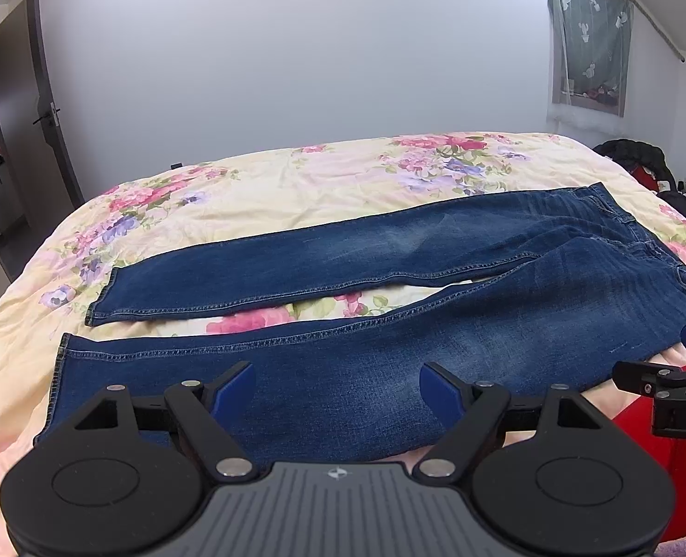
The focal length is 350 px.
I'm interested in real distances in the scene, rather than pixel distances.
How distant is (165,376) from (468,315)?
0.357m

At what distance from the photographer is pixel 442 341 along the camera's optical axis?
1.226 ft

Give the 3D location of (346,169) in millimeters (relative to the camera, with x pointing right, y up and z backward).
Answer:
(10, 261, -798)

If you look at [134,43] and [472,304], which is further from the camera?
[134,43]

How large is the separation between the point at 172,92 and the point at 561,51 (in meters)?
2.552

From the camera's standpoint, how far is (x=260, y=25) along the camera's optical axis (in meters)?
1.523

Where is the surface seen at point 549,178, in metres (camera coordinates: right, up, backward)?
(0.496, 0.242, -0.700)

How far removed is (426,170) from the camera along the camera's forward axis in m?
0.758

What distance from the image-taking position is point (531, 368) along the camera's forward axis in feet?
1.033

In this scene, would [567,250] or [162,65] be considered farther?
[162,65]

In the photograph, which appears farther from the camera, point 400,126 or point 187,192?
point 400,126

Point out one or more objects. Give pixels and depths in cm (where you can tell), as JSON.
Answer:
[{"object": "cream floral cover", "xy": [289, 183], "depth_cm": 75.0}, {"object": "door", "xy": [47, 114]}]

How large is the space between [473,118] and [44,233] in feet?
10.444

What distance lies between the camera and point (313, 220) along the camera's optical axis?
2.032 feet

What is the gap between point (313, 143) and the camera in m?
1.966

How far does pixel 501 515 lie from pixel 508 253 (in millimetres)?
495

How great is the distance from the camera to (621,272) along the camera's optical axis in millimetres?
375

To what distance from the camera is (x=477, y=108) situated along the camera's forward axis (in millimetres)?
1885
